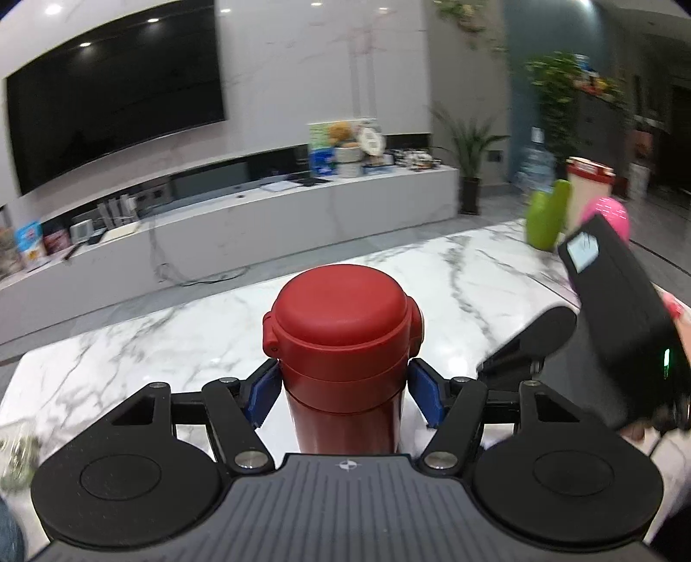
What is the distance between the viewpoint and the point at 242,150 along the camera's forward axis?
139.6 cm

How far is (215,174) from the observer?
4.644 ft

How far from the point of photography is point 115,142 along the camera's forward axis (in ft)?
3.44

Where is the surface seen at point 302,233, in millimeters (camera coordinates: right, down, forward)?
(-203, -256, 1455)

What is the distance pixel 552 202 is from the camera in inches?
16.94

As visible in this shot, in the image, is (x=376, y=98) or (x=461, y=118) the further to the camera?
(x=461, y=118)

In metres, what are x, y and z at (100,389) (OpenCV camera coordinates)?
(-0.304, 0.123, 0.297)

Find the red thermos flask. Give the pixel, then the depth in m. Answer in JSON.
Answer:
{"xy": [343, 372], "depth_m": 0.112}

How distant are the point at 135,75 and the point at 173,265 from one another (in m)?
0.90

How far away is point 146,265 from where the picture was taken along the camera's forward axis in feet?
3.97

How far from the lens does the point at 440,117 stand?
1650 mm

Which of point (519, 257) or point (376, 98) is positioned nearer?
point (519, 257)

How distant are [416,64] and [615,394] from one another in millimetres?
1927

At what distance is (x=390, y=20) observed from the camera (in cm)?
129.1

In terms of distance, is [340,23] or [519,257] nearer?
[519,257]

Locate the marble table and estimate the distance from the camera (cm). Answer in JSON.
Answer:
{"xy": [130, 346], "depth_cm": 36.9}

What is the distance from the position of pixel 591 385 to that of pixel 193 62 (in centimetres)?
158.7

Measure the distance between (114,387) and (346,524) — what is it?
1.286ft

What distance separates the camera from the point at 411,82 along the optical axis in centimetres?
152.6
